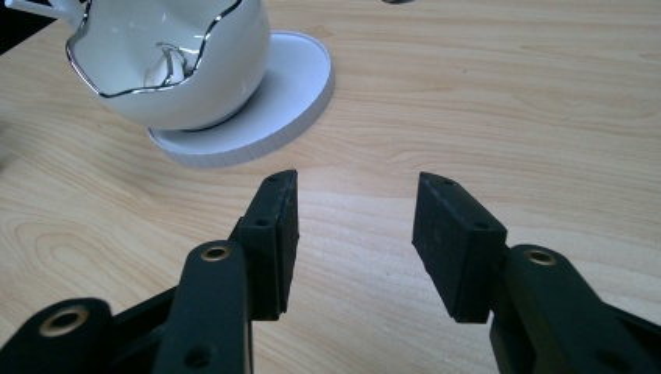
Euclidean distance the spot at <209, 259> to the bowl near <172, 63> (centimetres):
22.8
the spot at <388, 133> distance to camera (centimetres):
24.2
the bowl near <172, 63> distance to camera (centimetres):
24.8
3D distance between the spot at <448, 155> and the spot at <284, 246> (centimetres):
16.7
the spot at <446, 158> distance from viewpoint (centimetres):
21.8
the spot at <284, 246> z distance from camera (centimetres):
8.2
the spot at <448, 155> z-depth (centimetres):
21.9
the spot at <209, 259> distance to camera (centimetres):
6.8
